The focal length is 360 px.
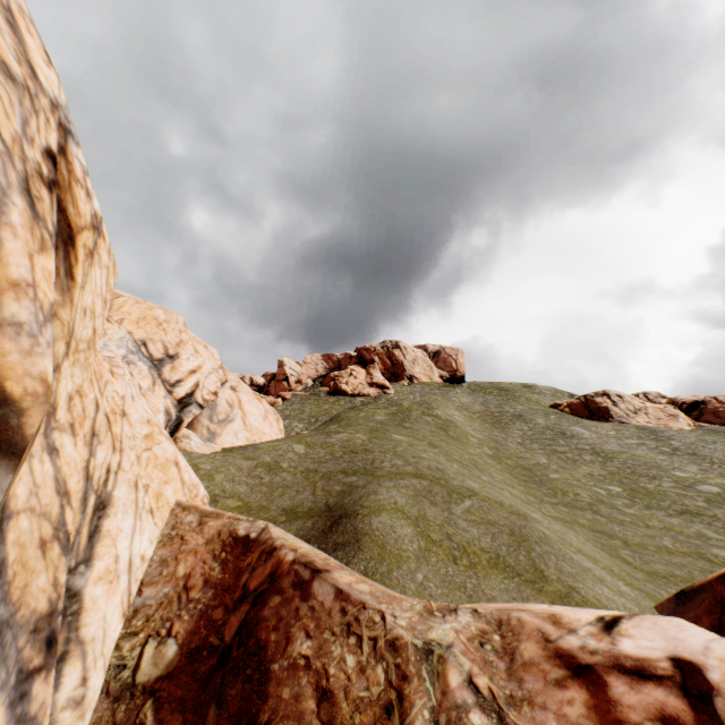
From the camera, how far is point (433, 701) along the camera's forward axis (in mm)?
5043

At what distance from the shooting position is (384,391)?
68.8 m

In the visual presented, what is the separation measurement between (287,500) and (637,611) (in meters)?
10.9

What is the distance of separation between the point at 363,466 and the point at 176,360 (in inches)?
409

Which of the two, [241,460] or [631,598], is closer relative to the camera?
[631,598]

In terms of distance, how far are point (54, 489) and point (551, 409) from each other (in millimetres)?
62853

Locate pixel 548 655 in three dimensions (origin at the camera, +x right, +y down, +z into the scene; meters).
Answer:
(2.77, 4.35, 5.39)

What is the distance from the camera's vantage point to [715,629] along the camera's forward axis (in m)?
8.08

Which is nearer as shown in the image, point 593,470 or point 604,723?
point 604,723

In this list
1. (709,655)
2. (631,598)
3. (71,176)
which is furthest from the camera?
(631,598)

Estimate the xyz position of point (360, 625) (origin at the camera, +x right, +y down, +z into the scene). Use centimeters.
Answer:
(-3, 433, 595)

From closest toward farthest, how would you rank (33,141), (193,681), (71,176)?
(33,141)
(71,176)
(193,681)

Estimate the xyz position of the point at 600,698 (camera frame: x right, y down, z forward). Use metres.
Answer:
(3.03, 4.27, 4.61)

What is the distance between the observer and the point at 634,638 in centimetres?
529

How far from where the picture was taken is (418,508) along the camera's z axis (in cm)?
1172

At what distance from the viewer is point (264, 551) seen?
27.1ft

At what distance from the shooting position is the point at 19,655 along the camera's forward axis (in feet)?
13.1

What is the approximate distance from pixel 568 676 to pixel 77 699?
7732 mm

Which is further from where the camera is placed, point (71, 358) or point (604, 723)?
point (71, 358)

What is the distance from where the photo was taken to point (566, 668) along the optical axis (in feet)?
16.8

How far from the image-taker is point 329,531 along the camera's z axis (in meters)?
10.8

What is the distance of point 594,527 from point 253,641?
16661 millimetres

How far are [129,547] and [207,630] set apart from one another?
9.04 feet
